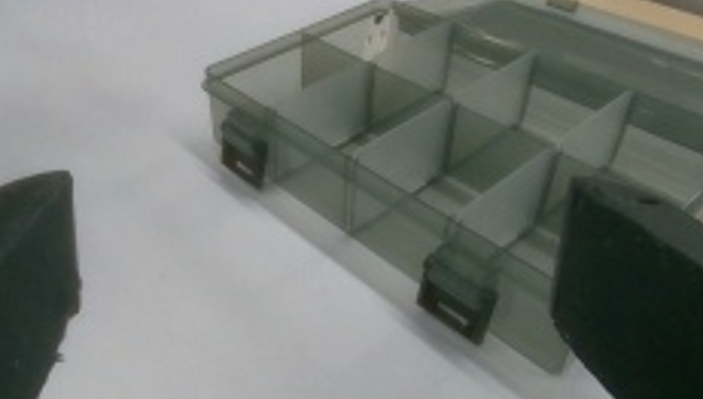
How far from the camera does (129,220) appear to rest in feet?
0.925

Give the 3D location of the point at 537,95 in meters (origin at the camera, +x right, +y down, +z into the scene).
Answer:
(0.090, -0.051, 0.340)

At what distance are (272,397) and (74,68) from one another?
26.1 centimetres

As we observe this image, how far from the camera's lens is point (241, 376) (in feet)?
0.745

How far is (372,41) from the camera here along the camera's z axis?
36.5cm

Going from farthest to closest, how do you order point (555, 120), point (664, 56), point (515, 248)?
point (664, 56) > point (555, 120) > point (515, 248)

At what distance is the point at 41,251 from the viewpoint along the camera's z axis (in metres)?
0.075

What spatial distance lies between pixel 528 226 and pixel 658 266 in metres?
0.208

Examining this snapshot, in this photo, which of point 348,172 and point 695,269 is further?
point 348,172

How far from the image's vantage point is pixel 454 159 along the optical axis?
0.308m

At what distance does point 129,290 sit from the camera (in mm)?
252

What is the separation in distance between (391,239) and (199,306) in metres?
0.078

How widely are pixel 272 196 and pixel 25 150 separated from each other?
132 mm

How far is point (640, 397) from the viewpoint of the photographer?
85 mm

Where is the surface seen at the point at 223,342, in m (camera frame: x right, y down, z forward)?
(-0.046, 0.051, 0.237)

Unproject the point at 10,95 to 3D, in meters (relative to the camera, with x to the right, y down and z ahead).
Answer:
(-0.197, -0.060, 0.357)

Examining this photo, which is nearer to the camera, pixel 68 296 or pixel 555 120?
pixel 68 296

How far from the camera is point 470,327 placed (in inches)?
9.37

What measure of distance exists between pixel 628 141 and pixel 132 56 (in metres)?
0.280

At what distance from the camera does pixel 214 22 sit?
17.23 inches

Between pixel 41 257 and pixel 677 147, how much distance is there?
294mm

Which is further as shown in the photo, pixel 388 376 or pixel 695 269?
pixel 388 376

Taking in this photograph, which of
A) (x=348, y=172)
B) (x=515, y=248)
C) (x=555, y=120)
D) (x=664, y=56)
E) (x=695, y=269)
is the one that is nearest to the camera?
(x=695, y=269)
